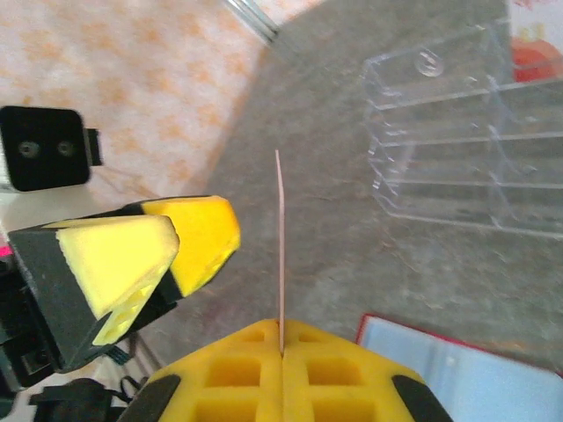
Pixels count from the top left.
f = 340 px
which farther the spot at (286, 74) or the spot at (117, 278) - the spot at (286, 74)
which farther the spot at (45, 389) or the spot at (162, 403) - the spot at (45, 389)
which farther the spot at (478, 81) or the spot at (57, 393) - the spot at (57, 393)
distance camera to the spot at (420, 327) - 26.4 cm
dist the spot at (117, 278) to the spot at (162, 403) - 7.7 cm
